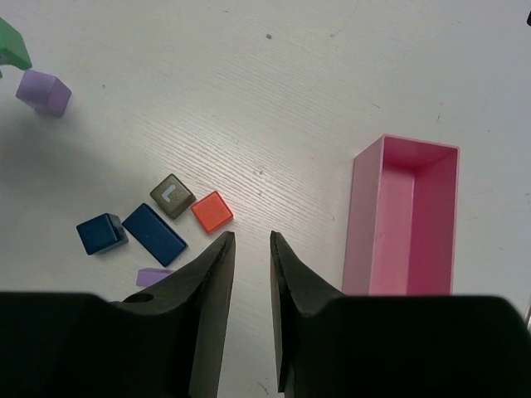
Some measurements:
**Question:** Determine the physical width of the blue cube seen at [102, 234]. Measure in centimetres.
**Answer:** roughly 3.7 centimetres

